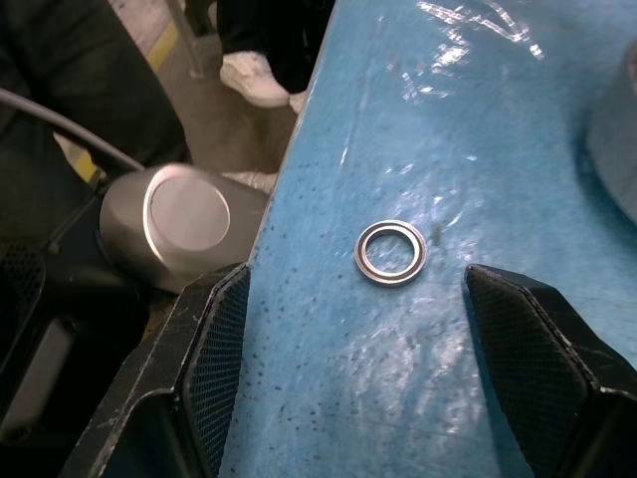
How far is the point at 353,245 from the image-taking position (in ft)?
0.410

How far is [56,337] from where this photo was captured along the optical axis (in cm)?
18.7

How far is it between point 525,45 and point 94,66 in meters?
0.632

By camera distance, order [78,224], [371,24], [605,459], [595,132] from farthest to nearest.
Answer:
[78,224]
[371,24]
[595,132]
[605,459]

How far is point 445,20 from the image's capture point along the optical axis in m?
0.178

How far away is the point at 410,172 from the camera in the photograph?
0.137 metres

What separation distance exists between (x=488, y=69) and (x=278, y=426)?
0.154m

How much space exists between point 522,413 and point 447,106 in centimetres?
11.5

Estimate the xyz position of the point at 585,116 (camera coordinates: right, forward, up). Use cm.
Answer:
(9.6, 13.8, 4.5)

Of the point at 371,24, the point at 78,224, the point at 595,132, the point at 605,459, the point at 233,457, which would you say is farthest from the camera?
the point at 78,224

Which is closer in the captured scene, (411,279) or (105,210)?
(411,279)

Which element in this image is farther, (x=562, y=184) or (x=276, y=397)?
(x=562, y=184)

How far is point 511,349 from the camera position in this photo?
0.080 metres

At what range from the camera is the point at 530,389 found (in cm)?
7.3

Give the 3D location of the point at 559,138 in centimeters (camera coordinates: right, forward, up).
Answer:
(8.5, 13.5, 3.6)

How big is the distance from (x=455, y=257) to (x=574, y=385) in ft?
0.194

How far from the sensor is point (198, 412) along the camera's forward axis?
64 millimetres

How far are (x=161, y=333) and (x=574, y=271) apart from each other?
10.9 centimetres

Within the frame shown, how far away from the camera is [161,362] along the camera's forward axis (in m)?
0.064

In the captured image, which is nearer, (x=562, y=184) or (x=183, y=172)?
(x=562, y=184)

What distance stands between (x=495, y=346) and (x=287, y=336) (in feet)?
0.179

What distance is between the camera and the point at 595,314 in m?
0.104

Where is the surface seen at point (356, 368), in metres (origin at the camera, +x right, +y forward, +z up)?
(0.012, 0.106, -0.034)
